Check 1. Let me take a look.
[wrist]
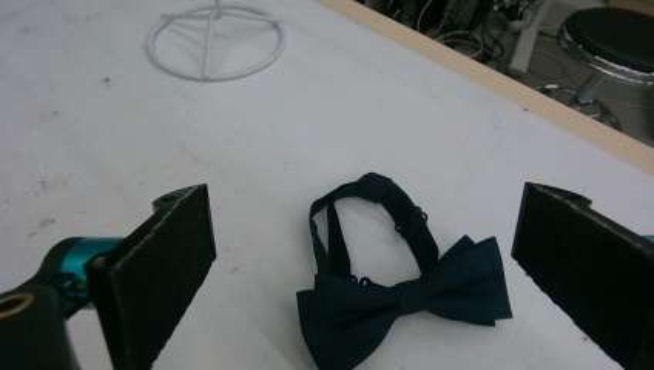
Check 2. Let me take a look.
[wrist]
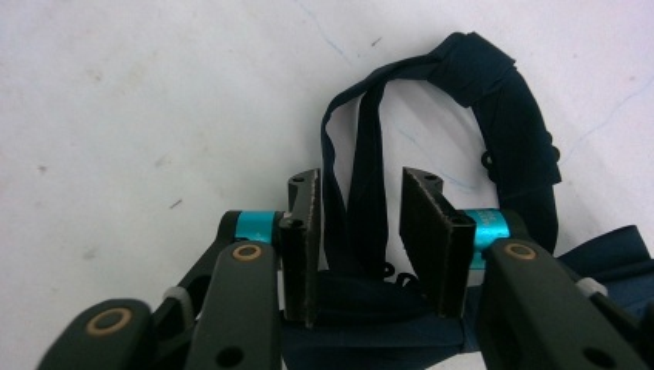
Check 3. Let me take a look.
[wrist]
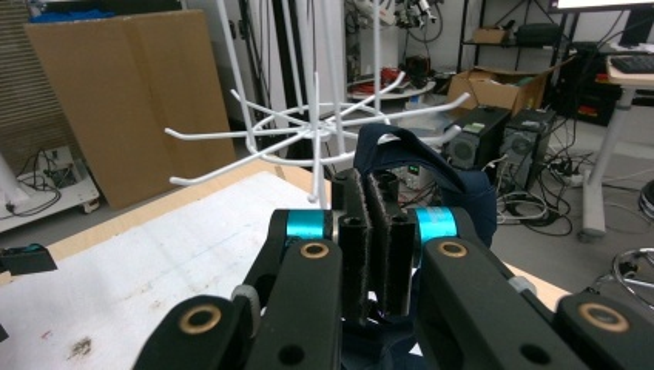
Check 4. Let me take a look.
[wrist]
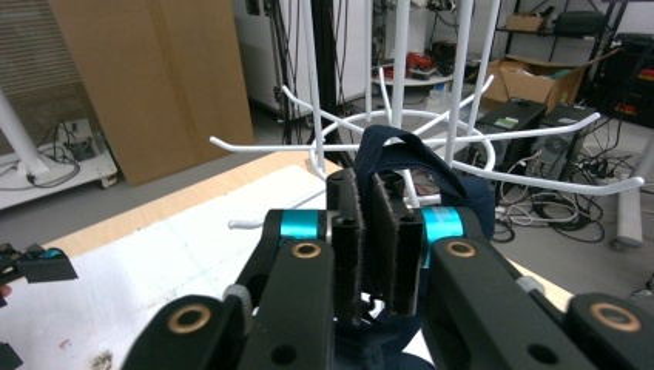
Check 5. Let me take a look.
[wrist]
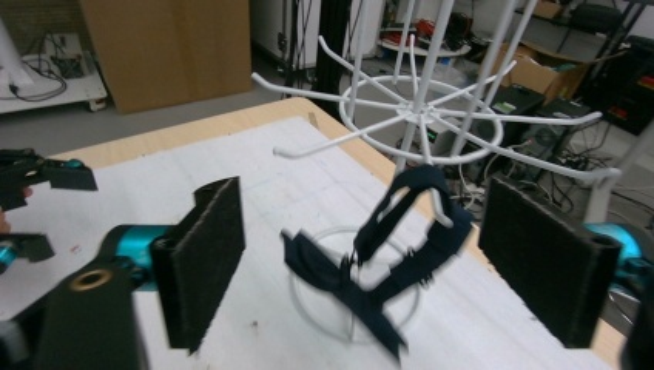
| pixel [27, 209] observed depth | 38 centimeters |
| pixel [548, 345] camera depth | 32 centimeters |
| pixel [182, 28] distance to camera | 167 centimeters |
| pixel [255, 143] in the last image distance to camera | 52 centimeters |
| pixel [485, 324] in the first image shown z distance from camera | 19 centimeters |
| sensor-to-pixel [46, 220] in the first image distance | 22 centimeters |
